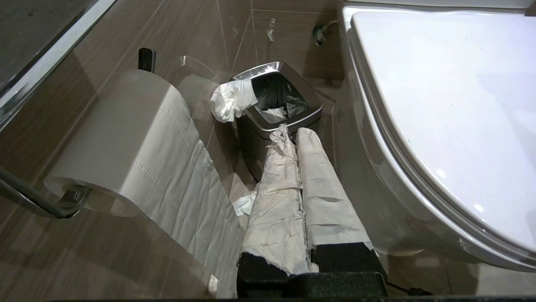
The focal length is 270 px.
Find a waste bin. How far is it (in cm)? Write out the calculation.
Position in the image: (289, 105)
Edges: (238, 135), (303, 79)
Apparent size = √((303 − 238)² + (135 − 79)²) = 86 px
Real size ≈ 22.1 cm
Distance = focal length × real size ÷ apparent size = 270 × 22.1 ÷ 86 = 69.4 cm
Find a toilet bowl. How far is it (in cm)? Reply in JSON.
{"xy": [434, 124], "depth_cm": 39.7}
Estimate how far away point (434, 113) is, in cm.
40.9
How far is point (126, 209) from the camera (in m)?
0.194
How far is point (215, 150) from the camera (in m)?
0.672
